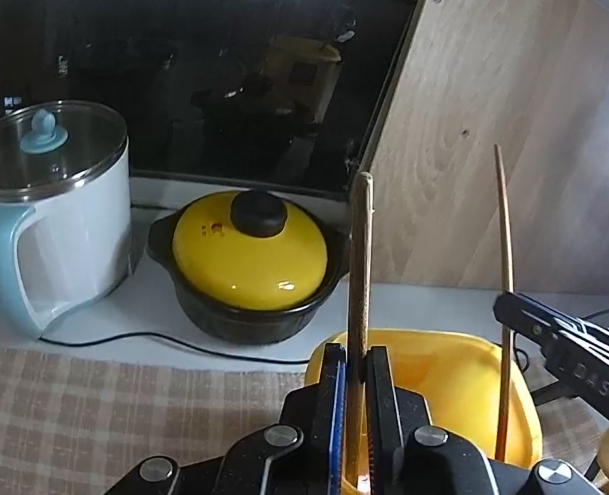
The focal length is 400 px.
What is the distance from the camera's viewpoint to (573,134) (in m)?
0.40

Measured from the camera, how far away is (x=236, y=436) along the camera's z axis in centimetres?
30.6

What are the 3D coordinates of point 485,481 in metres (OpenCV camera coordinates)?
(0.031, 0.042, 0.058)

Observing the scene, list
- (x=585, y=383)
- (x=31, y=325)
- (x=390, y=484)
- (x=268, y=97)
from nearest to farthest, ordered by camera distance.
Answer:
(x=390, y=484) < (x=585, y=383) < (x=31, y=325) < (x=268, y=97)

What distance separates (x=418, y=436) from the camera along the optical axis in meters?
0.07

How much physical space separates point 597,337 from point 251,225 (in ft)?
0.89

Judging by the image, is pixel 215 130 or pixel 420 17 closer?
pixel 420 17

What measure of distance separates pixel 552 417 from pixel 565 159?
31.8cm

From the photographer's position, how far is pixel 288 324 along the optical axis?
0.35m

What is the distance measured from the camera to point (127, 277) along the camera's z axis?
0.41 metres

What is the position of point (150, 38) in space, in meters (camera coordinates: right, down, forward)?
(-0.179, -0.231, 0.386)

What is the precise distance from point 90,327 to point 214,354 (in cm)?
12.7

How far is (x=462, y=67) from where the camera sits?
342 millimetres

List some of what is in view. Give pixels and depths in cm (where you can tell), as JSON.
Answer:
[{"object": "upright wooden chopstick", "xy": [359, 261]}, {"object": "yellow plastic tub", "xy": [456, 366], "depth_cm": 26.2}]

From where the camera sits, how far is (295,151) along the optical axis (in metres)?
0.51

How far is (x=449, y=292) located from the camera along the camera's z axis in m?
0.51

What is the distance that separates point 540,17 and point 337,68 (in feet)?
0.78

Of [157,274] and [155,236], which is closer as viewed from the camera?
[155,236]
